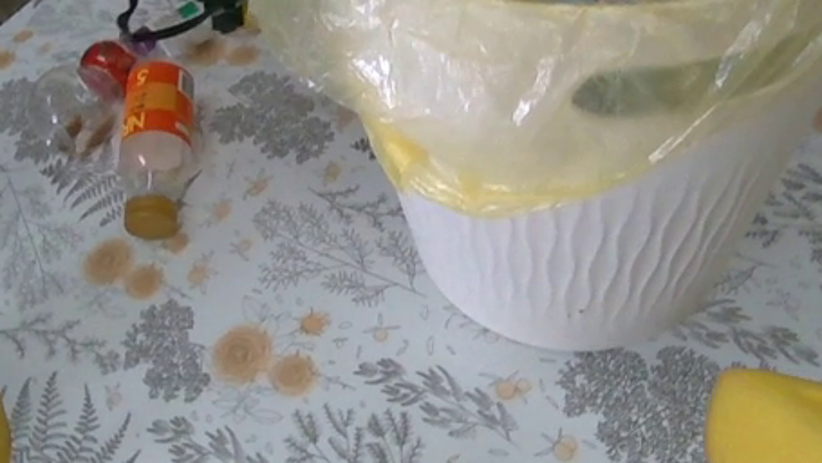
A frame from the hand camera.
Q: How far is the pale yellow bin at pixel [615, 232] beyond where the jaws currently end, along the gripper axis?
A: 8.0 in.
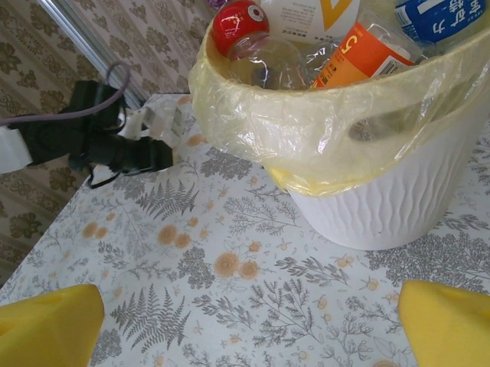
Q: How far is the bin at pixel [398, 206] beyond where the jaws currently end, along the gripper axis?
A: 7.5 in.
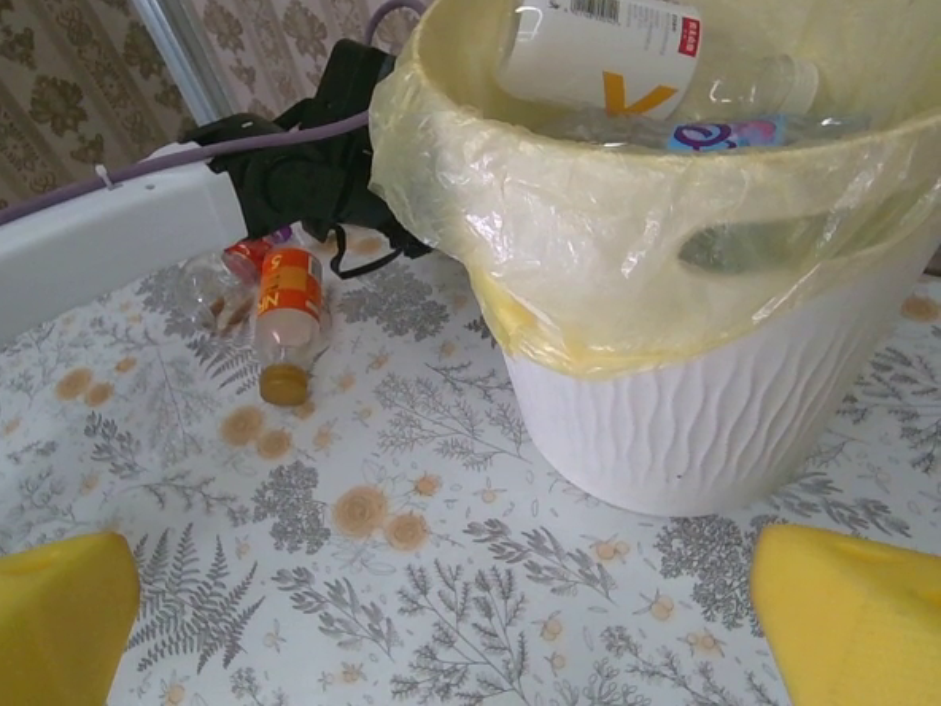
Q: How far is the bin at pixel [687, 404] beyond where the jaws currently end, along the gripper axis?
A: 7.4 in.
